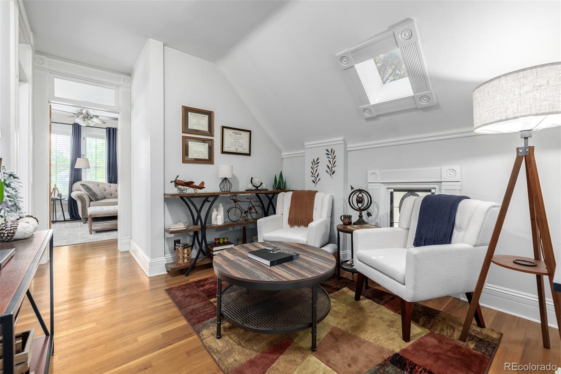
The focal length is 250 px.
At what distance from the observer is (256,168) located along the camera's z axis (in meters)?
3.83

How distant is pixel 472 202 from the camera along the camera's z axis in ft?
6.06

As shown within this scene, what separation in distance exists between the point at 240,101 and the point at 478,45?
9.07ft

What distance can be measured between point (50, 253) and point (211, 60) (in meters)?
2.84

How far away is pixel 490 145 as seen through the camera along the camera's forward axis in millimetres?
2080

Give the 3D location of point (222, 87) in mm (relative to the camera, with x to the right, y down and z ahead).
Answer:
(-807, -1391, 3473)

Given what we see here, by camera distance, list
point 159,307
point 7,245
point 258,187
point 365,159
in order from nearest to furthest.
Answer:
1. point 7,245
2. point 159,307
3. point 365,159
4. point 258,187

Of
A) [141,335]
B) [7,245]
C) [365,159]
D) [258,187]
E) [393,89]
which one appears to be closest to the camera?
[7,245]

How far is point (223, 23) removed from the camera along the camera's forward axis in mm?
2559

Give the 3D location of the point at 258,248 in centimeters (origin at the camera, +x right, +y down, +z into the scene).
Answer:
(-19, 53, 215)

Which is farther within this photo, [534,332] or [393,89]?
[393,89]

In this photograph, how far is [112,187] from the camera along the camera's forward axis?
6.62 m

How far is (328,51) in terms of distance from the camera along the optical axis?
241 centimetres

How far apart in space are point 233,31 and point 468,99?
2.37 meters

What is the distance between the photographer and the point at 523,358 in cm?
144

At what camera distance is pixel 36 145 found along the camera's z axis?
3170 mm

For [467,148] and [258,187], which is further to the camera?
[258,187]

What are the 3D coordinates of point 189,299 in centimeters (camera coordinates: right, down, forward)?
(-81, 99, 220)

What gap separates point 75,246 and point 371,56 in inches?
195

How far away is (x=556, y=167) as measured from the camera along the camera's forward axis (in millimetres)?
1771

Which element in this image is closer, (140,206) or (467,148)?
(467,148)

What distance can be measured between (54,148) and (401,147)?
8221 mm

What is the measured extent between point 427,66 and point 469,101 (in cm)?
46
